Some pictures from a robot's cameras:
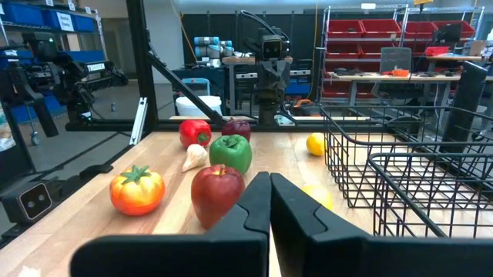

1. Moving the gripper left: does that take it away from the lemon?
yes
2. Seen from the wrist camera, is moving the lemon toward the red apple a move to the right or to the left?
left
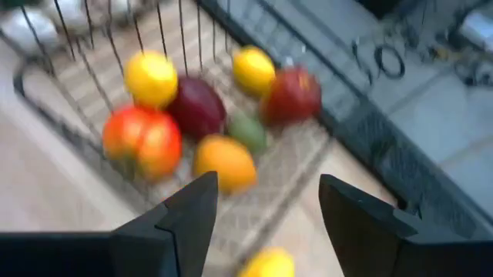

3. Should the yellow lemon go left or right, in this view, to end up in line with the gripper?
right
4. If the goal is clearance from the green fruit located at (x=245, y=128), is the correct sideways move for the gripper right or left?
right
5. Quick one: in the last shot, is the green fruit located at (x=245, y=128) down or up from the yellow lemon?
down
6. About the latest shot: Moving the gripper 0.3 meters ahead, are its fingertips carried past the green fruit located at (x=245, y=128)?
yes
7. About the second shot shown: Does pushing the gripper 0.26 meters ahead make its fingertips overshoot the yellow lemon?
yes
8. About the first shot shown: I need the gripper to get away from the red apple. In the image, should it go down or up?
up
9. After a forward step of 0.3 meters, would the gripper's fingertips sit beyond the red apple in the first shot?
yes
